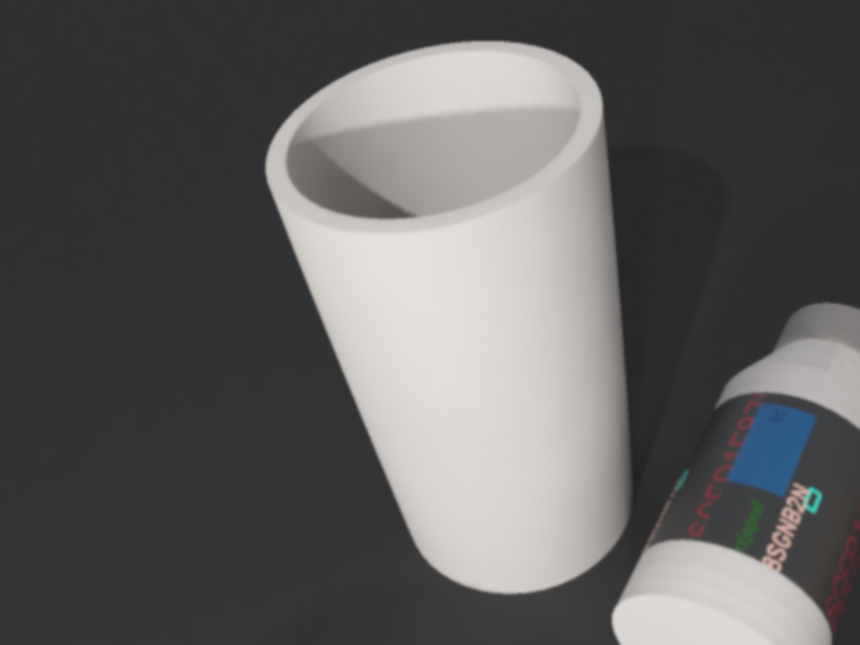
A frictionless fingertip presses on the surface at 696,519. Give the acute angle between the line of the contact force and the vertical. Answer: 25°
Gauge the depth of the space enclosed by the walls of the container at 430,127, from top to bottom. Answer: 12.1cm
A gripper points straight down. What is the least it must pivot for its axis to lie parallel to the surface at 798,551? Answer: 55°
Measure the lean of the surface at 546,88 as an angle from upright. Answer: 1°
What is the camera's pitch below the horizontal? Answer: 41°
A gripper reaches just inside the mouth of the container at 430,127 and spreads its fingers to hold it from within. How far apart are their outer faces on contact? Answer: 6.3cm
